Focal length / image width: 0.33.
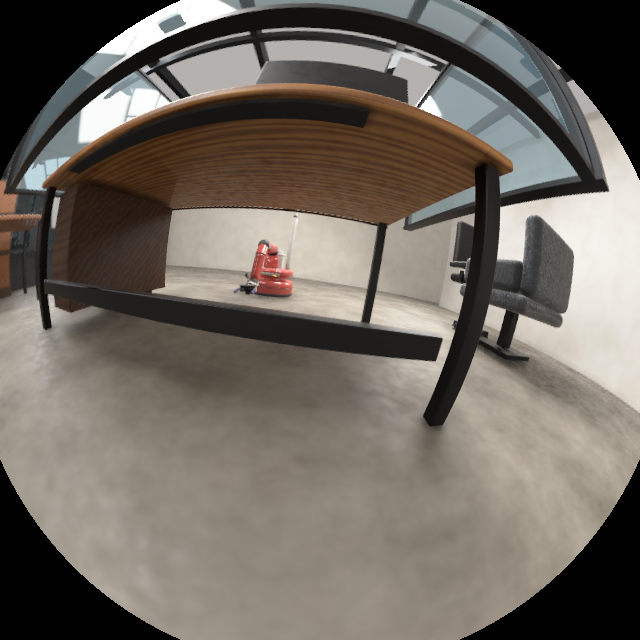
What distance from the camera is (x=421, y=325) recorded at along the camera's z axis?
182.8 cm

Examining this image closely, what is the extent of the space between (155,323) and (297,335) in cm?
92.7

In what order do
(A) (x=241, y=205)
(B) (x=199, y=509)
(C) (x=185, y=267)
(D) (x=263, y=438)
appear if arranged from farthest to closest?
(C) (x=185, y=267) → (A) (x=241, y=205) → (D) (x=263, y=438) → (B) (x=199, y=509)

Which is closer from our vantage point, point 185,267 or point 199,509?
point 199,509

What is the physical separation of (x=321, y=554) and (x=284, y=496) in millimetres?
124

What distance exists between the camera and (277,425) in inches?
17.44

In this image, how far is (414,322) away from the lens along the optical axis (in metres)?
1.911

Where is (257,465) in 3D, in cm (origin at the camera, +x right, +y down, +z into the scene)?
(-11.8, 27.6, 32.0)

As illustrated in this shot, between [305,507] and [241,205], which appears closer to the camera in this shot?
[305,507]

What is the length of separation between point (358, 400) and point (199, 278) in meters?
2.959

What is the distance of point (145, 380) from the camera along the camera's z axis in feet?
1.483

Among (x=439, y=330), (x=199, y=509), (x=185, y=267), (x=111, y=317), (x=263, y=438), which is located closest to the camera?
(x=199, y=509)

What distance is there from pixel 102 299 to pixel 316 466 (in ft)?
2.341

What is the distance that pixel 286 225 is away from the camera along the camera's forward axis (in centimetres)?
474.9

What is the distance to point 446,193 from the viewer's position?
57.3 cm

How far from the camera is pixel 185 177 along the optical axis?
0.675 meters

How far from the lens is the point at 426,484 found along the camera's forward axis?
0.297 meters

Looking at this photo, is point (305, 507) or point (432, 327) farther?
point (432, 327)

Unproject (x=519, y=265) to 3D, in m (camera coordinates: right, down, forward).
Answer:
(1.229, -0.336, 0.849)

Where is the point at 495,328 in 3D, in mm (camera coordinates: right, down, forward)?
(2871, 139, 2602)

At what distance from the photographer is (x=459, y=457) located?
0.359m

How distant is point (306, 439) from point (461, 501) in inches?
14.62

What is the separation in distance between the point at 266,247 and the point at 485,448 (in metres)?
1.740
